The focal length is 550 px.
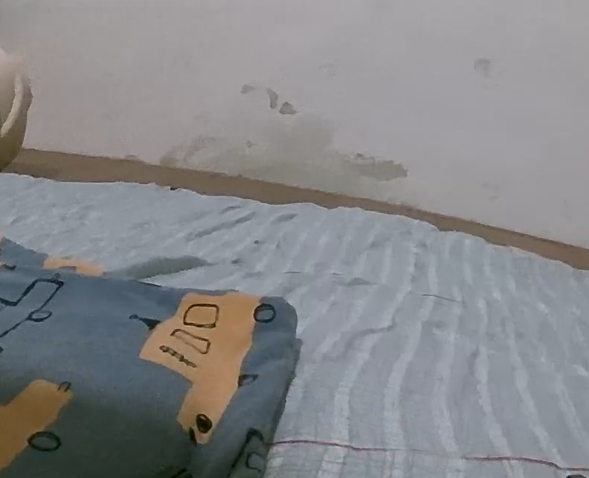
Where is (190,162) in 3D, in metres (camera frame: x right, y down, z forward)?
(-0.300, -0.225, 1.581)

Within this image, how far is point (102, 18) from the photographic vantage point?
1586 millimetres

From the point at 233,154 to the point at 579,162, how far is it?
36.47 inches

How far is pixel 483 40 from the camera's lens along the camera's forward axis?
4.353ft

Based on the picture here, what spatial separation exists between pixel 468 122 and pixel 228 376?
4.288ft

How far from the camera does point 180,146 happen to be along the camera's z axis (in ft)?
5.188

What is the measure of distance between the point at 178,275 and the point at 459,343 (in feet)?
0.598

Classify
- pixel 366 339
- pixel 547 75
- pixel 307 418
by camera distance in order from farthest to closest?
pixel 547 75 → pixel 366 339 → pixel 307 418

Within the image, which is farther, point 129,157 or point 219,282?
point 129,157

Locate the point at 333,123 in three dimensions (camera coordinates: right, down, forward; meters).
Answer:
(0.097, -0.308, 1.460)

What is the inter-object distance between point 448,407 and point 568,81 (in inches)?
52.95

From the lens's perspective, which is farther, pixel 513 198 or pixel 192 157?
pixel 192 157

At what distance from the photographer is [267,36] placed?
1471 mm

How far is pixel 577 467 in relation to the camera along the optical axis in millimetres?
155

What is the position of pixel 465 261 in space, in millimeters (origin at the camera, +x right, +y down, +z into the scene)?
(146, 17, 462)

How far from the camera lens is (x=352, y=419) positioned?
0.184 m

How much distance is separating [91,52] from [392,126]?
96.1 cm

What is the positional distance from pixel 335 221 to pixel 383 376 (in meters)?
0.337

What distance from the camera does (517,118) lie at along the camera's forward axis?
1332mm

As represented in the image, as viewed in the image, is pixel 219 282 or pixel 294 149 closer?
pixel 219 282

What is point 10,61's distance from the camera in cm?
94.6

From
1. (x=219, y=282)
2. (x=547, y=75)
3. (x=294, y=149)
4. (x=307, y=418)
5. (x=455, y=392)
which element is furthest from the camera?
(x=294, y=149)

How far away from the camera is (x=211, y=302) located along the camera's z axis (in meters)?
0.244
